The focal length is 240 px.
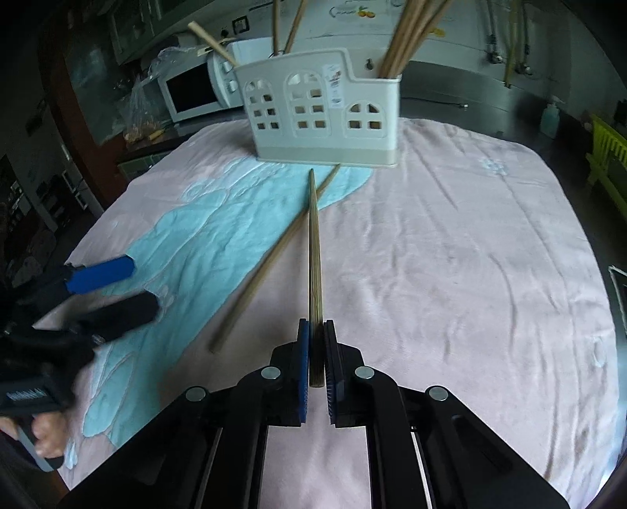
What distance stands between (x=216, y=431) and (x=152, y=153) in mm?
1011

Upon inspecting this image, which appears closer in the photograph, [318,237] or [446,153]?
[318,237]

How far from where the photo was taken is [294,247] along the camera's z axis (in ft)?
0.643

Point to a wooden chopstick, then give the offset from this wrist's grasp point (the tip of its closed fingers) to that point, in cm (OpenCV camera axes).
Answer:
(313,243), offset (0.0, -5.3, 4.7)

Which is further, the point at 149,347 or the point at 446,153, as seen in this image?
the point at 446,153

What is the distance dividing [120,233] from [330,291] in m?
0.317

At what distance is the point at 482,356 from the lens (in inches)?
4.59

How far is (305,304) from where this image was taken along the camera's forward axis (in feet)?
0.531

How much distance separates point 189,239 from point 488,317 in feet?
0.902

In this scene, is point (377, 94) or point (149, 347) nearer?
point (149, 347)

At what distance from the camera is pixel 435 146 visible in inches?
11.32

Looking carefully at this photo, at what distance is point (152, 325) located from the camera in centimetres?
16.8

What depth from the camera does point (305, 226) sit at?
210mm

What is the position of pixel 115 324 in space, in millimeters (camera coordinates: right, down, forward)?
(-93, 27, 84)

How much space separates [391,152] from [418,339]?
0.686 ft

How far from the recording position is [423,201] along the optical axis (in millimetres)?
211

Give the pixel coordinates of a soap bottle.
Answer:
(551, 116)

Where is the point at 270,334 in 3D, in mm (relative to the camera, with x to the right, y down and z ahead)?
(-27, 44, 152)

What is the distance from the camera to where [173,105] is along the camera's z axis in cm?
71.0
